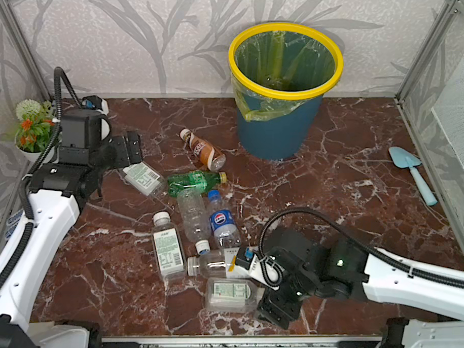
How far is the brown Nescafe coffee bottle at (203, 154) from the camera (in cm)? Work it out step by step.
Edges: (184, 141), (222, 168)
True size ≈ 13.8 cm
Apparent size = √((222 − 184)² + (168 − 141)²) = 47 px
Focal length ≈ 370 px
Distance from the camera = focal length × true size / apparent size = 370 × 13.8 / 47 = 108.6 cm
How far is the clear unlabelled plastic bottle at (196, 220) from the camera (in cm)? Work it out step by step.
Edges: (189, 187), (204, 253)
True size ≈ 17.0 cm
Apparent size = √((204 − 189)² + (253 − 187)²) = 68 px
Distance from the camera = focal length × true size / apparent size = 370 × 17.0 / 68 = 92.5 cm
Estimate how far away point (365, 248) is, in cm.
55.4
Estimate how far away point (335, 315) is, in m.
0.811
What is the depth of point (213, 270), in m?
0.818
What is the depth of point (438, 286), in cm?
48.0
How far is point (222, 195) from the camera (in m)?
1.004
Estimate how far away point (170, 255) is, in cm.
85.6
